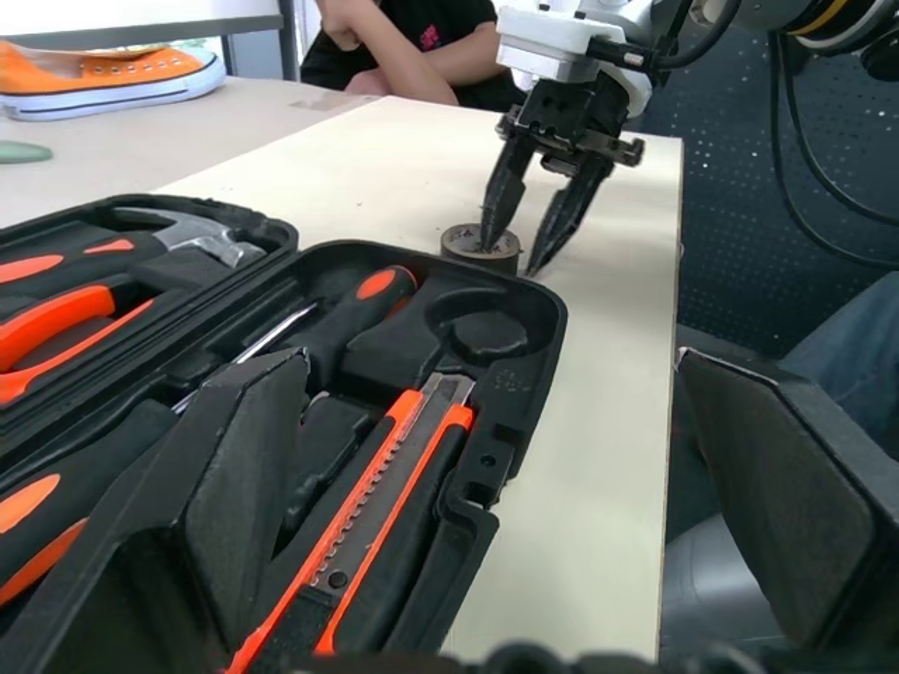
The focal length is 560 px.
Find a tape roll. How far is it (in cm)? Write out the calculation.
Location: (460, 242)
Edge pixels: (441, 237), (519, 255)
Span in pixels = √((519 − 441)² + (255 − 237)²) = 80 px
Physical span ≈ 4.9 cm
Depth = focal length × physical span ÷ span in pixels = 560 × 4.9 ÷ 80 = 34.3 cm
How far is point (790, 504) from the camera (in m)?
0.071
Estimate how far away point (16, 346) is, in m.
0.210
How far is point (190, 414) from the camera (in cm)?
7.2
